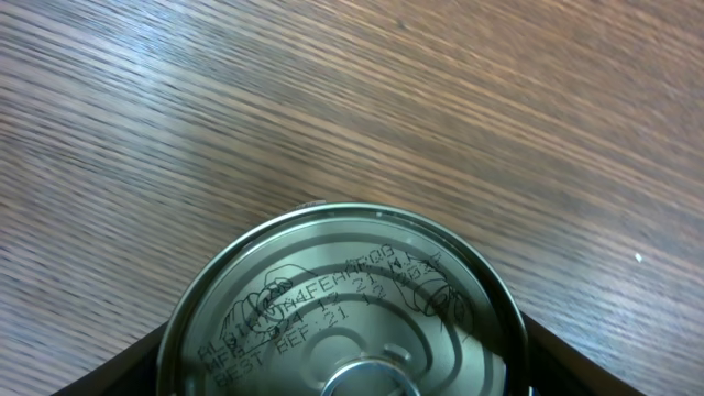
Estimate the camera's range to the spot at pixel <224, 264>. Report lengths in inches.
Roughly 2.9 in.
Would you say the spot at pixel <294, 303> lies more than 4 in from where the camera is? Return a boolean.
False
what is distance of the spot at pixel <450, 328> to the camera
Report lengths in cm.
Roughly 7.8 cm.
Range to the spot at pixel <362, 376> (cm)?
Roughly 7.6 cm.
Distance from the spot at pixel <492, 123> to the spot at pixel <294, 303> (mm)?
Roughly 79 mm.
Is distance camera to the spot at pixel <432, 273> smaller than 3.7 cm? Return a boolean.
False
